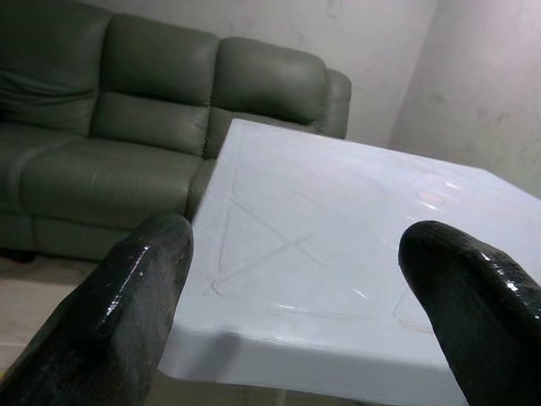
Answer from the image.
### Guess how far pixel (452,348) is from the lens.
approx. 7.9 centimeters

### Depth reading at pixel (414,289)?
approx. 9.7 centimeters

### At what distance from the camera does pixel (357,238) appear?
approx. 40.0 centimeters

### camera to pixel (257,141) distance pls
approx. 72.9 centimeters

### depth check: pixel (215,319) beyond pixel (463,250)?
yes

### What's the camera's distance to pixel (384,319)?
approx. 26.9 centimeters

### How far off is pixel (414,289) from pixel (463,250)?
approx. 2.4 centimeters

### Any idea how far pixel (257,141) is from pixel (215,319)?
approx. 54.2 centimeters

